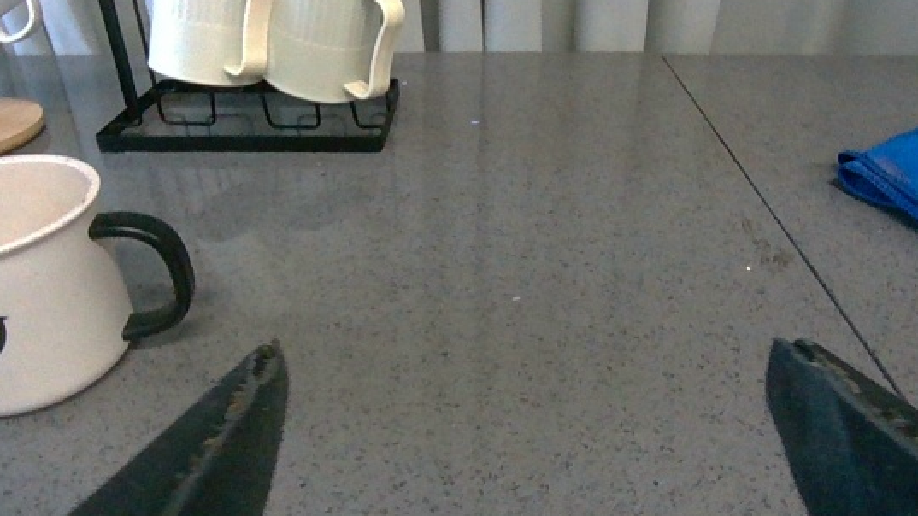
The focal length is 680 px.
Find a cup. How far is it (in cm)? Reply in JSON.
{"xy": [5, 282], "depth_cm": 25.7}
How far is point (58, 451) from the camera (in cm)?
27.5
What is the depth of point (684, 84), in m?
0.627
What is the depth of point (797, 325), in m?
0.336
